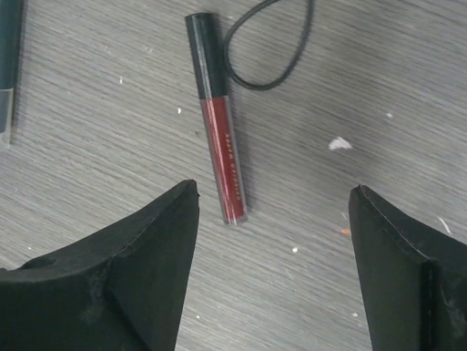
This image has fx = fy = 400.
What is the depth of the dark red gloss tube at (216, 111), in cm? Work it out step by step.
True size ≈ 10.2 cm
Endpoints: (200, 13), (236, 223)
Size in pixels = √((236 − 200)² + (223 − 13)²) = 213 px
Distance from the camera = focal length × true size / size in pixels = 400 × 10.2 / 213 = 19.2 cm
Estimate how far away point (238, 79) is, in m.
0.19
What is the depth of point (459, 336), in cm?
6.1
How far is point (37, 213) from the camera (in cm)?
23.7
